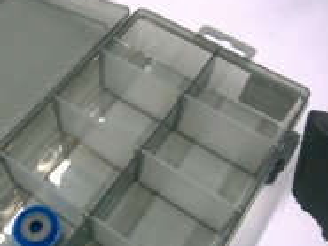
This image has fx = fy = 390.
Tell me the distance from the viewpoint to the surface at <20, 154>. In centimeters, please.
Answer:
24.6 centimeters.
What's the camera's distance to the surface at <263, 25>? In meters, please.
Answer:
0.350 meters.
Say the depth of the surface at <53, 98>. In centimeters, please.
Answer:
23.5 centimeters.
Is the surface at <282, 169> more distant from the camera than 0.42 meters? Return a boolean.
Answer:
False
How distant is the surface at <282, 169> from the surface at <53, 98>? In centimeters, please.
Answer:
14.7 centimeters.
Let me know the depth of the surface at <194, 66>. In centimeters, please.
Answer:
29.3 centimeters.
